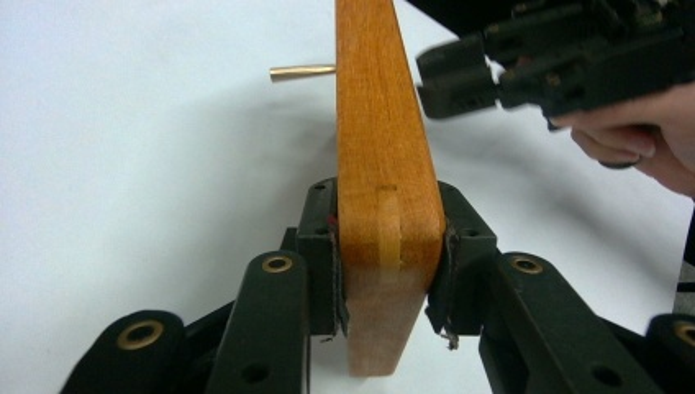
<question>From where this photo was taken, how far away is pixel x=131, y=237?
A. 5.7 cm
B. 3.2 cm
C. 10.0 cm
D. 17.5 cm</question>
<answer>D</answer>
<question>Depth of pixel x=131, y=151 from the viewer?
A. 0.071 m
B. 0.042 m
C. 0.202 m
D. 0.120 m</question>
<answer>C</answer>
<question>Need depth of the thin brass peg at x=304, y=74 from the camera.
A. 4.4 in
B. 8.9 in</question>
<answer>B</answer>
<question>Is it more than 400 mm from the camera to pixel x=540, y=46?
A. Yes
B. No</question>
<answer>B</answer>
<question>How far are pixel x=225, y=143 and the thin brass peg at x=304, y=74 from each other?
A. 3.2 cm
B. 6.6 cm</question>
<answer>B</answer>
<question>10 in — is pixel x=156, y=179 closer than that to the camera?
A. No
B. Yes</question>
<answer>B</answer>
